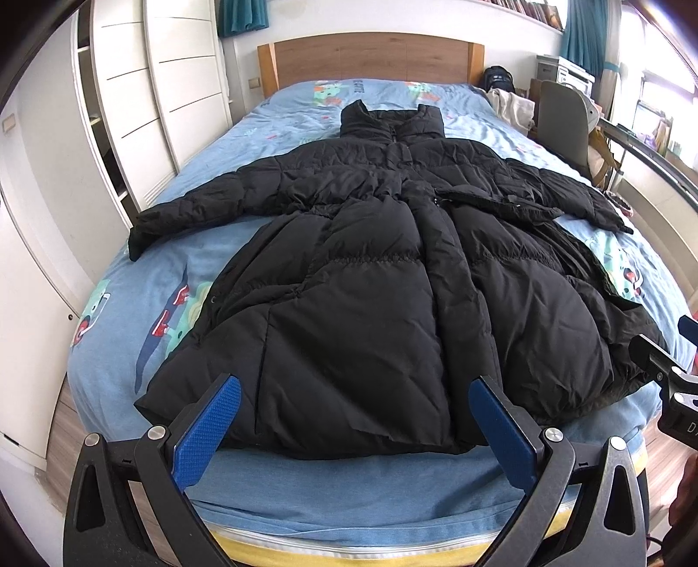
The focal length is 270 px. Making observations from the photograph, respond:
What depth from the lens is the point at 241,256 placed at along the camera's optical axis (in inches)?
13.04

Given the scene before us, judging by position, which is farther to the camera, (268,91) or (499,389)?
(268,91)

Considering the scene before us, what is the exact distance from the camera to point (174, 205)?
1.337 feet

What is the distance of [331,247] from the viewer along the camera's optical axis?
0.916ft

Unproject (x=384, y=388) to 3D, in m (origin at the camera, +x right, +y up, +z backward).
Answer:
(0.023, -0.068, -0.190)

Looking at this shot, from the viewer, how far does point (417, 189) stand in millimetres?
372

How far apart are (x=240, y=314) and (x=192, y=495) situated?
20.0 centimetres

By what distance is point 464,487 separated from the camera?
19.8cm

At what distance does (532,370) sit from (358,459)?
18.0 cm

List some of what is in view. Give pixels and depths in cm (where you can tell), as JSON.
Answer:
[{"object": "wooden headboard", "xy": [367, 57]}, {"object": "long black puffer coat", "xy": [375, 279], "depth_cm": 24.9}]

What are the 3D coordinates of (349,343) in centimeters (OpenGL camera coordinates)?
(-0.4, -3.7, -21.4)

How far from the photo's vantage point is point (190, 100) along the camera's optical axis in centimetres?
95.7

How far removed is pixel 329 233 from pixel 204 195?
1.033ft

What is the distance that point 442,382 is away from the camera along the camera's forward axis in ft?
0.64

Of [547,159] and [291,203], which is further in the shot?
[547,159]

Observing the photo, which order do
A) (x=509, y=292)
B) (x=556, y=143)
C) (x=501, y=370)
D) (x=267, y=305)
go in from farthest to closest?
(x=556, y=143) > (x=267, y=305) > (x=509, y=292) > (x=501, y=370)

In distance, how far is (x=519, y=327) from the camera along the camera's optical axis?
8.16 inches

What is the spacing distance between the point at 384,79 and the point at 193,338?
1.92m
